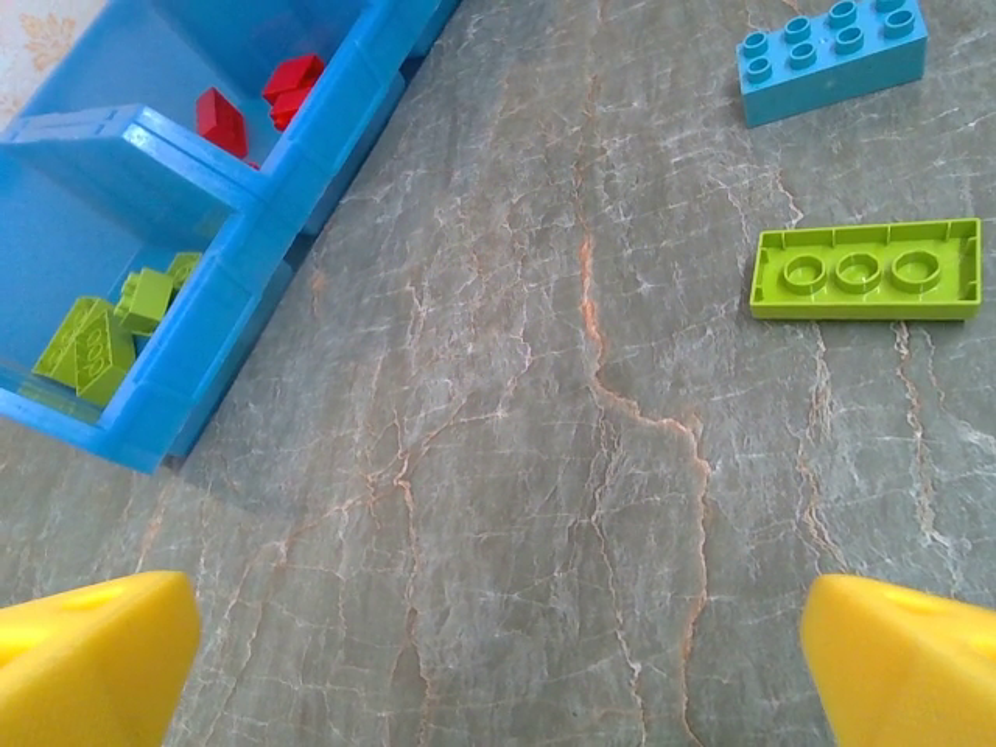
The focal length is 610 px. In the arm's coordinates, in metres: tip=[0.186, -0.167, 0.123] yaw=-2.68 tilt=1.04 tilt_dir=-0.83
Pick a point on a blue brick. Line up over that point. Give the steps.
Blue brick: at (862, 47)
Spot straight below the gripper: (671, 665)
Gap right in the picture ≈ 0.107 m
Gap up in the picture ≈ 0.207 m
Picture right, in the arm's axes = (cos(yaw), sin(yaw)) = (cos(-2.68), sin(-2.68)) = (-0.895, -0.445)
Picture up, in the arm's axes = (-sin(yaw), cos(yaw)) = (0.445, -0.895)
Move = gap right × picture right + gap up × picture up = 0.107 × (-0.895, -0.445) + 0.207 × (0.445, -0.895) = (-0.004, -0.233) m
Goal = tip + move = (0.186, -0.167) + (-0.004, -0.233) = (0.182, -0.400) m
Length of the move = √((-0.004)² + (-0.233)²) = 0.233 m
Lined up already (within 0.02 m)? 0.233 ≥ 0.02, so no
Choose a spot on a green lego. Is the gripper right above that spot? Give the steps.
Green lego: at (897, 271)
Spot straight below the gripper: (671, 665)
Gap right in the picture ≈ 0.092 m
Gap up in the picture ≈ 0.113 m
Picture right, in the arm's axes = (cos(yaw), sin(yaw)) = (cos(-2.68), sin(-2.68)) = (-0.895, -0.445)
Picture up, in the arm's axes = (-sin(yaw), cos(yaw)) = (0.445, -0.895)
Move = gap right × picture right + gap up × picture up = 0.092 × (-0.895, -0.445) + 0.113 × (0.445, -0.895) = (-0.032, -0.142) m
Goal = tip + move = (0.186, -0.167) + (-0.032, -0.142) = (0.154, -0.309) m
Length of the move = √((-0.032)² + (-0.142)²) = 0.146 m
Lined up (within 0.02 m)? 0.146 ≥ 0.02, so no
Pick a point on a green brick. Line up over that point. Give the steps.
Green brick: at (147, 291)
Spot straight below the gripper: (671, 665)
Gap right in the picture ≈ -0.283 m
Gap up in the picture ≈ 0.218 m
Picture right, in the arm's axes = (cos(yaw), sin(yaw)) = (cos(-2.68), sin(-2.68)) = (-0.895, -0.445)
Picture up, in the arm's axes = (-sin(yaw), cos(yaw)) = (0.445, -0.895)
Move = gap right × picture right + gap up × picture up = -0.283 × (-0.895, -0.445) + 0.218 × (0.445, -0.895) = (0.350, -0.069) m
Goal = tip + move = (0.186, -0.167) + (0.350, -0.069) = (0.536, -0.236) m
Length of the move = √(0.350² + (-0.069)²) = 0.357 m
Lined up already (within 0.02 m)? 0.357 ≥ 0.02, so no
